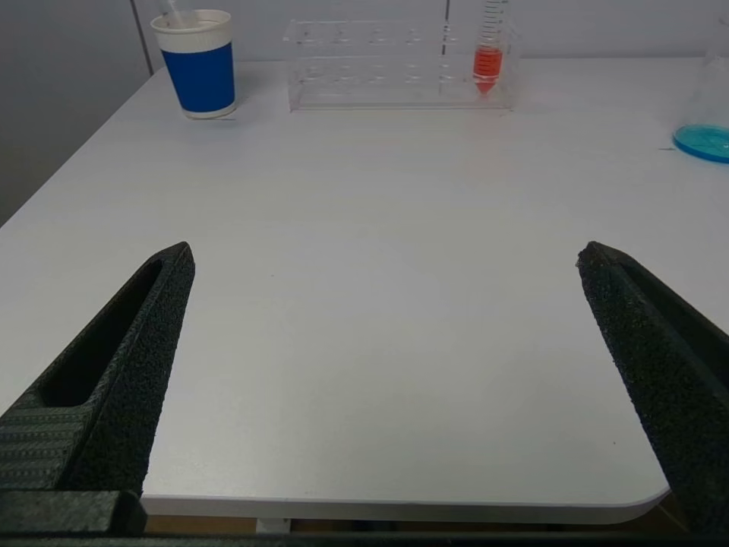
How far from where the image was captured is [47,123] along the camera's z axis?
769 mm

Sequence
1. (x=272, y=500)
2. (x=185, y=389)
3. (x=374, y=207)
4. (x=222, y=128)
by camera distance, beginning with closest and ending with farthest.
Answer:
(x=272, y=500), (x=185, y=389), (x=374, y=207), (x=222, y=128)

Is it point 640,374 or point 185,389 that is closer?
point 640,374

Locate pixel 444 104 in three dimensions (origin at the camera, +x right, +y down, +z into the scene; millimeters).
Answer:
(85, -182, 527)

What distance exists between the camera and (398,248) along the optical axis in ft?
1.119

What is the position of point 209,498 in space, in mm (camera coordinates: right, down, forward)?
(-68, 99, 212)

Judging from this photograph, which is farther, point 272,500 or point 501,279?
point 501,279

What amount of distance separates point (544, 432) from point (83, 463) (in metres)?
0.214

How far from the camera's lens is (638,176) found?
0.412 metres

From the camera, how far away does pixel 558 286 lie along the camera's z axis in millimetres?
311

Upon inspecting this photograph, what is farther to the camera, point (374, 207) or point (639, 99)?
point (639, 99)

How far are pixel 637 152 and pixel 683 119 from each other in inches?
2.42

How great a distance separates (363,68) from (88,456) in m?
0.526

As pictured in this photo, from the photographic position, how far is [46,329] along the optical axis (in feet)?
0.947

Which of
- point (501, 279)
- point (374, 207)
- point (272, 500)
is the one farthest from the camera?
point (374, 207)

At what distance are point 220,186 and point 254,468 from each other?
25.7 centimetres

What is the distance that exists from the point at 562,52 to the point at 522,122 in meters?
0.255

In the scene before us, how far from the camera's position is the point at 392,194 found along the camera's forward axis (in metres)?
0.394

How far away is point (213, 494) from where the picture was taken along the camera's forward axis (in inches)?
8.38

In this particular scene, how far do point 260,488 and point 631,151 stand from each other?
41.8 centimetres

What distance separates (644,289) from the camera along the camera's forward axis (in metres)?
0.100

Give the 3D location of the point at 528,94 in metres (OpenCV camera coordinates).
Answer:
(0.181, -0.198, 0.545)

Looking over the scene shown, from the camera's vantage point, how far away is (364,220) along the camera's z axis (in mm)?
367
